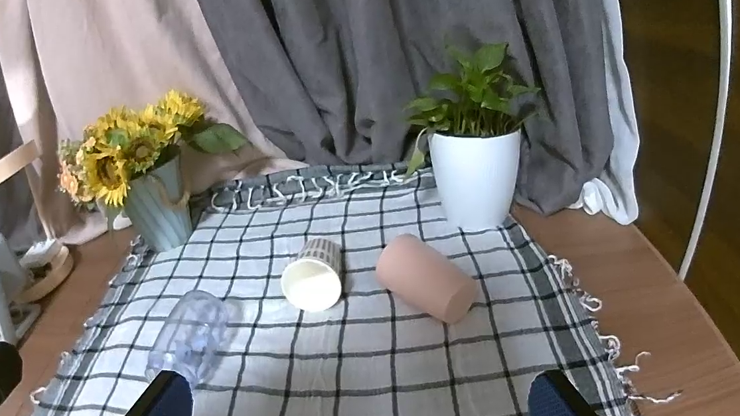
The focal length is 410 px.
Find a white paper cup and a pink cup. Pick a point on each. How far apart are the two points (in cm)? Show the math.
White paper cup: pixel (310, 283), depth ~ 49.0 cm
Pink cup: pixel (410, 269), depth ~ 45.6 cm
Offset across the image ~ 11.7 cm
Depth offset = 49.0 - 45.6 = 3.4 cm
Total distance = sqrt(offset across the image**2 + depth offset**2) = sqrt(11.7**2 + 3.4**2) = 12.2 cm
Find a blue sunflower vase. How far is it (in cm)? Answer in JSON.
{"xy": [155, 206], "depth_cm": 63.7}
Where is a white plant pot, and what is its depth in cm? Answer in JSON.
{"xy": [476, 172], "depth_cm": 54.0}
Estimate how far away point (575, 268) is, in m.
0.499
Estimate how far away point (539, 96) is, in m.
0.563
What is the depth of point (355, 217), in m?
0.686
